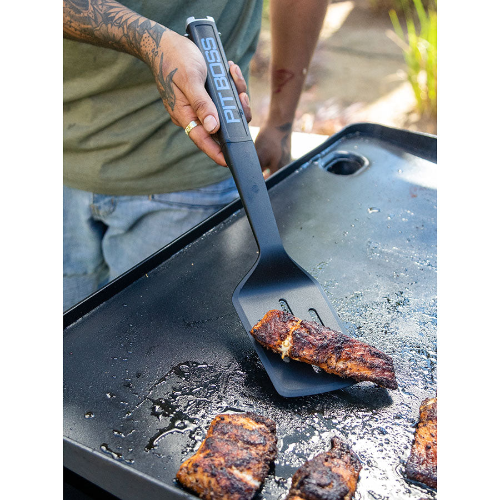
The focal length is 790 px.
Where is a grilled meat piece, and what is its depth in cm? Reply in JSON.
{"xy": [323, 348], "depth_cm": 77.3}
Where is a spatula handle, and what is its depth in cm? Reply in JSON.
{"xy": [236, 135], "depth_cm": 86.7}
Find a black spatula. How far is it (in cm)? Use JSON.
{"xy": [272, 256], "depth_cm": 86.1}
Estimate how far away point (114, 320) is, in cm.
86.1
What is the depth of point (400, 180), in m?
1.098
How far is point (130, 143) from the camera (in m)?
1.061
